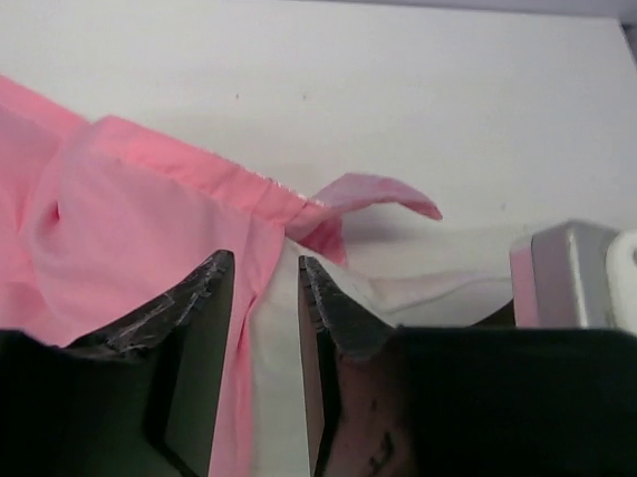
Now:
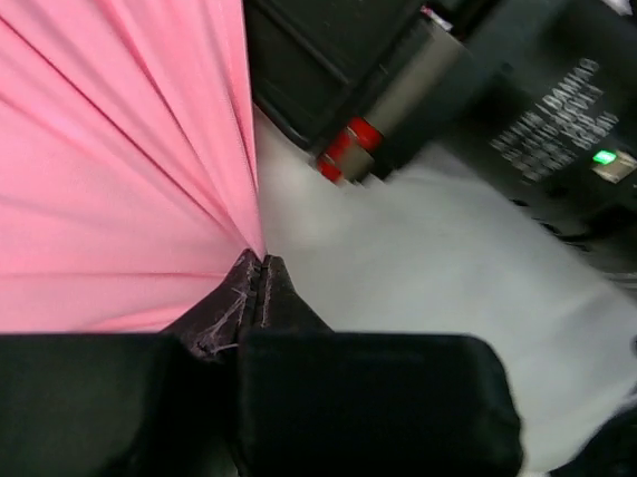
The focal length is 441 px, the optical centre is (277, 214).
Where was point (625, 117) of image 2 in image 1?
out of view
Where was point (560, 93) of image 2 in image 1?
out of view
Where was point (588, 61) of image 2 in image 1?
out of view
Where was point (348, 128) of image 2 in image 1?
moved
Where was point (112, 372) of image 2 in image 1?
on the gripper
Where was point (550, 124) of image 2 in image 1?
out of view
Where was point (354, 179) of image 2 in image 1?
moved
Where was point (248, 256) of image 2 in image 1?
on the gripper
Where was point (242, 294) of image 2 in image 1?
on the gripper
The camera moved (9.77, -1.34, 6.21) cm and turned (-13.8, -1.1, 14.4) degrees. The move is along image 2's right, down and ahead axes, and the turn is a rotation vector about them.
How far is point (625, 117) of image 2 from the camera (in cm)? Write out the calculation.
Match in image 1: out of view, so can't triangulate
Depth by eye ~ 10.9 cm
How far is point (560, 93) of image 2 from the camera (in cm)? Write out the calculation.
Match in image 1: out of view, so can't triangulate
Depth by eye ~ 11.1 cm
